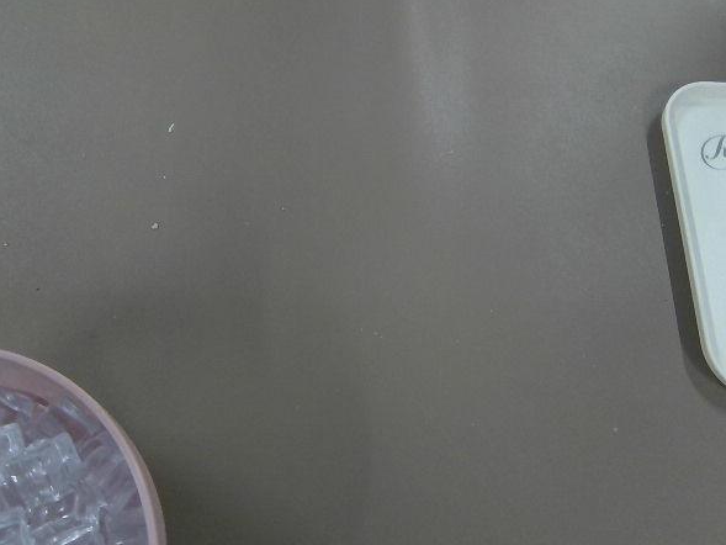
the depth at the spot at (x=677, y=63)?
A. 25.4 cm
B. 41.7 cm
B
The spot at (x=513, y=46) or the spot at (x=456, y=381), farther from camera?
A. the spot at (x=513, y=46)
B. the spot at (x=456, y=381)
A
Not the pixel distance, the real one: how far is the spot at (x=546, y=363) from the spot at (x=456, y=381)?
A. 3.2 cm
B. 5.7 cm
B
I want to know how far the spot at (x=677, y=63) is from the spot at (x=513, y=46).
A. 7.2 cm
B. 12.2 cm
B
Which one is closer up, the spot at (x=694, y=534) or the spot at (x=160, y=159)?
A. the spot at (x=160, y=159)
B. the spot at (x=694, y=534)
B
